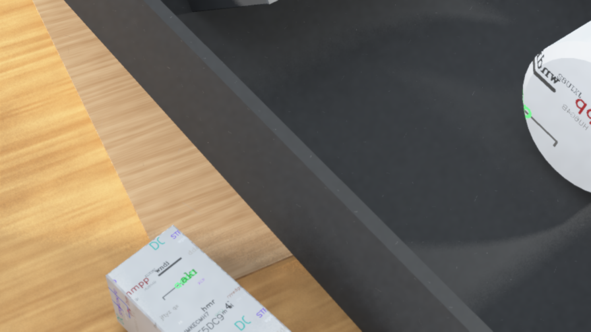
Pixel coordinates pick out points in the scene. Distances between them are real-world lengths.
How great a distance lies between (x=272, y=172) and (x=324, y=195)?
4.1 cm

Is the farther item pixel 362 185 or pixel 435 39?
pixel 435 39

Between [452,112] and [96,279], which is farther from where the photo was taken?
[452,112]

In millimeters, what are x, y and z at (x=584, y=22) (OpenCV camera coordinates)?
(185, -92, 515)

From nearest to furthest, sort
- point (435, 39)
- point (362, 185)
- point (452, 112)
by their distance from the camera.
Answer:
1. point (362, 185)
2. point (452, 112)
3. point (435, 39)

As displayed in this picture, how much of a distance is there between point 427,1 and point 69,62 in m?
0.23

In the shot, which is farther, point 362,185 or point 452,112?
point 452,112

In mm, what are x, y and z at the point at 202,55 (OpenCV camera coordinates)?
(-44, -52, 378)

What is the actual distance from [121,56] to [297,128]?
0.373 feet

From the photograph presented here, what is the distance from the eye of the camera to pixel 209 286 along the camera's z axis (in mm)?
339

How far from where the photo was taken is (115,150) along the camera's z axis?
436 millimetres

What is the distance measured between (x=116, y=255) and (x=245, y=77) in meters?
0.14

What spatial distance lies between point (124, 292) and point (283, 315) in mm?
82

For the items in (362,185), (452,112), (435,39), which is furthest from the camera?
(435,39)

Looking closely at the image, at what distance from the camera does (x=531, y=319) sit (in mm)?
381

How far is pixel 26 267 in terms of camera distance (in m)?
0.39

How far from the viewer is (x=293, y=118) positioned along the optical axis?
45.3cm

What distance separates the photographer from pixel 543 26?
51.2cm

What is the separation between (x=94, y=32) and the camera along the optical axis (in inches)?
19.28

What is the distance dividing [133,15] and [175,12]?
0.274ft

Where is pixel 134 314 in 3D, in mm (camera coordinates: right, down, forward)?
(-68, 63, 342)

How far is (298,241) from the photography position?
386 millimetres

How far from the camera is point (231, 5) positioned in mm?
456
